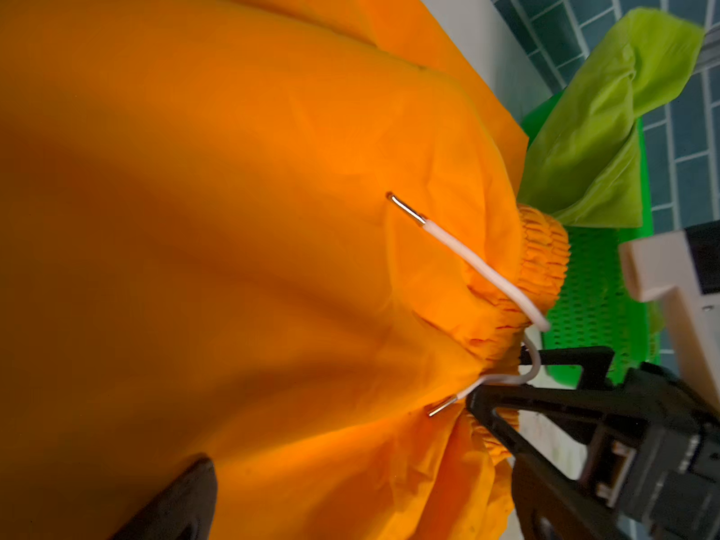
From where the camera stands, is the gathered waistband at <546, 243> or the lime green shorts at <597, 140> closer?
gathered waistband
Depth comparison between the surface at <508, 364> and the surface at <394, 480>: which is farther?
surface at <508, 364>
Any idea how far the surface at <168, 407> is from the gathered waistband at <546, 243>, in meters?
0.197
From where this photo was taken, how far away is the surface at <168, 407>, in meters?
0.088
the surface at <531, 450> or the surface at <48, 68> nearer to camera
surface at <48, 68>
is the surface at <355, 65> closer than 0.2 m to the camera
yep
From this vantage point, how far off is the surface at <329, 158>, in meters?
0.127
